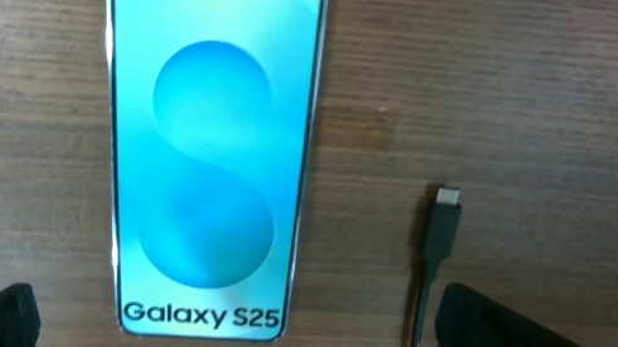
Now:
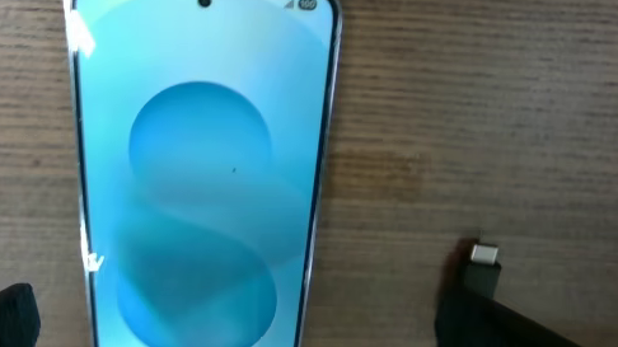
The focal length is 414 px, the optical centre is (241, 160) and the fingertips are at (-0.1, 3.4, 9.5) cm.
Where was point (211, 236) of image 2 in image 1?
[220, 174]
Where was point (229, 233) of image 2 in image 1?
[235, 172]
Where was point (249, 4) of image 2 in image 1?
out of view
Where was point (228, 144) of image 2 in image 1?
[236, 94]
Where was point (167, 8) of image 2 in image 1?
out of view
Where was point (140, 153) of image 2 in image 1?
[164, 101]
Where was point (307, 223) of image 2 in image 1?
[299, 163]
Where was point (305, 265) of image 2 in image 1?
[298, 201]
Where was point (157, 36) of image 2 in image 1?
[179, 3]
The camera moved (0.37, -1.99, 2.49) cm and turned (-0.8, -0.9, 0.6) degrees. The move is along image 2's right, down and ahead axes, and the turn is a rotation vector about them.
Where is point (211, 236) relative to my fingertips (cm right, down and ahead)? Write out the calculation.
Match in image 1: (220, 174)
Lens distortion: small
Corrected for the turn = (220, 174) rotated by (0.8, 0.9, -0.6) degrees = (227, 168)
Parallax in y = 168 - 236 = -68 px
Pixels from centre = 168 - 160 = 8 px
Depth = (focal length × move down - pixels from centre × move ahead) / parallax = (414 × (-1.99) - 8 × 2.49) / (-68) = (-823.86 - 19.92) / (-68) = -843.78 / (-68) = 12.4 cm
Right of the camera = (x - centre x) × depth / focal length = (211 - 241) × 12.4 / 414 = -0.9 cm
Down from the camera = (y - centre y) × depth / focal length = (236 - 160) × 12.4 / 414 = 2.3 cm
Offset = (right, down, depth) - fingertips = (-0.9, 2.3, 12.4) - (-0.1, 3.4, 9.5) = (-0.8, -1.1, 2.9) cm
Is that point where the fingertips would close? no
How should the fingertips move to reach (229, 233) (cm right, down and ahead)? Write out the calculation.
Match in image 1: (235, 172)
Lens distortion: small
Corrected for the turn = (235, 172) rotated by (0.8, 0.9, -0.6) degrees = (242, 166)
Parallax in y = 166 - 233 = -67 px
Pixels from centre = 166 - 160 = 6 px
Depth = (focal length × move down - pixels from centre × move ahead) / parallax = (414 × (-1.99) - 6 × 2.49) / (-67) = (-823.86 - 14.94) / (-67) = -838.8 / (-67) = 12.5 cm
Right of the camera = (x - centre x) × depth / focal length = (229 - 241) × 12.5 / 414 = -0.4 cm
Down from the camera = (y - centre y) × depth / focal length = (233 - 160) × 12.5 / 414 = 2.2 cm
Offset = (right, down, depth) - fingertips = (-0.4, 2.2, 12.5) - (-0.1, 3.4, 9.5) = (-0.3, -1.2, 3.0) cm
Is that point where the fingertips would close? no
